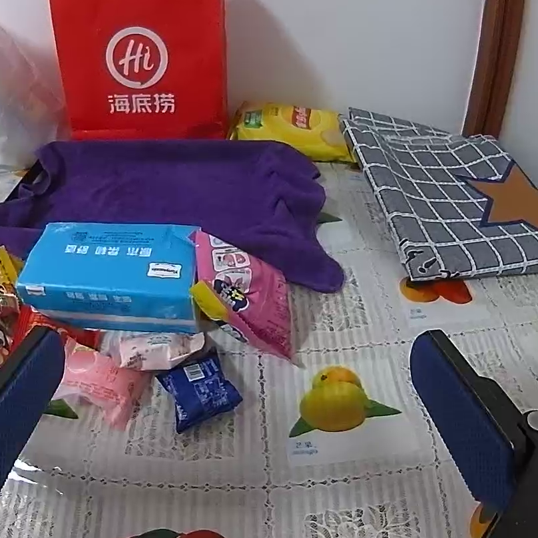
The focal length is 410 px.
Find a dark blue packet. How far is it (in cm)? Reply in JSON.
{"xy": [197, 389], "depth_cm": 27.4}
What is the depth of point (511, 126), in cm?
57.9
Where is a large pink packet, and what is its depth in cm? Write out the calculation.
Position in the image: (250, 299)
Opposite edges: (196, 247), (291, 333)
Apparent size = √((291 − 196)² + (333 − 247)²) = 128 px
Actual size ≈ 10.2 cm
Depth = focal length × actual size ÷ apparent size = 410 × 10.2 ÷ 128 = 32.7 cm
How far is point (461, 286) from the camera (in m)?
0.375
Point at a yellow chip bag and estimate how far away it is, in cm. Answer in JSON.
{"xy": [289, 130], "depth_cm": 57.2}
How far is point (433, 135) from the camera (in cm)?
60.7
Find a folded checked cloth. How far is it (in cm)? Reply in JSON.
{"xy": [457, 192], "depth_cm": 48.9}
